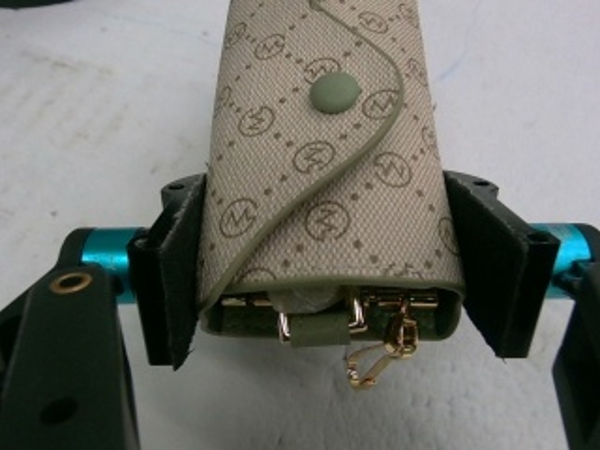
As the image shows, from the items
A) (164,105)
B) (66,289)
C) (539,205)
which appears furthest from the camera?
(164,105)

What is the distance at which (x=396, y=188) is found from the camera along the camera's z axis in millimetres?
87

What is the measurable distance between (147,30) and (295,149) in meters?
0.144

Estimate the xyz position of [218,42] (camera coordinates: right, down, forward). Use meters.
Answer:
(-0.037, -0.084, 0.185)

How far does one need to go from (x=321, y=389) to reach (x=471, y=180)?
67 mm

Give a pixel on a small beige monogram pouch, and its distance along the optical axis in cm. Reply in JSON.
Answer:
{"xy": [327, 179], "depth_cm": 8.6}

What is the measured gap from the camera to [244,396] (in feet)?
0.364

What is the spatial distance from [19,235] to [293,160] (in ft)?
0.350

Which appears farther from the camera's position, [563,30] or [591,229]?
[563,30]

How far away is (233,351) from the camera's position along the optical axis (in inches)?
4.60

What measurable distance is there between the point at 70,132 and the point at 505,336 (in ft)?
0.538

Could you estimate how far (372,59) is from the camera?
3.87 inches

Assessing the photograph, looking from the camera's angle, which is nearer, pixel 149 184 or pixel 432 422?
pixel 432 422

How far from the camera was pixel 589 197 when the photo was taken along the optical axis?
14.3cm

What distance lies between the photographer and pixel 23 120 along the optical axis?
16.2 cm

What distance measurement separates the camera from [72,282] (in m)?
0.070

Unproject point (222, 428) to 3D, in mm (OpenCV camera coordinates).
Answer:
(-21, 54, 107)

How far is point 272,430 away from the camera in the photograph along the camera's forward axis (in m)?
0.107
